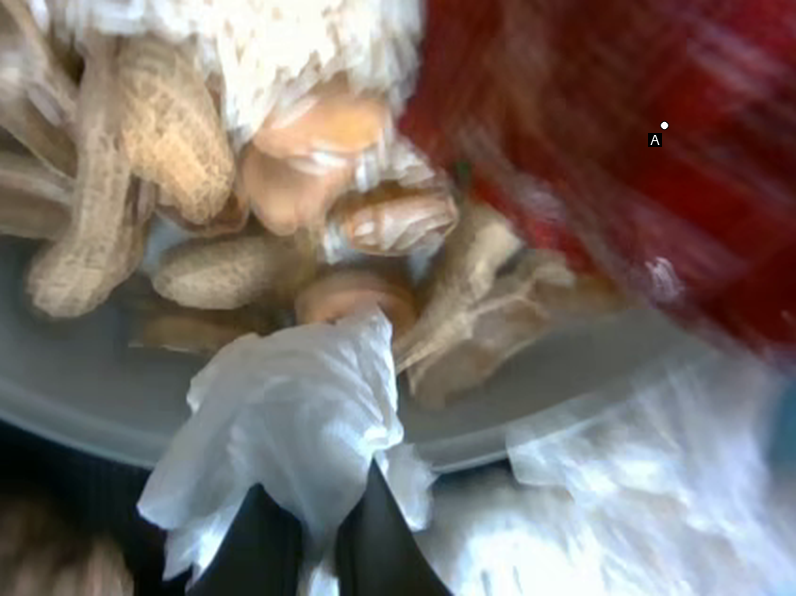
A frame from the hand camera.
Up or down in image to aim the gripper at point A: up
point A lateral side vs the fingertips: right
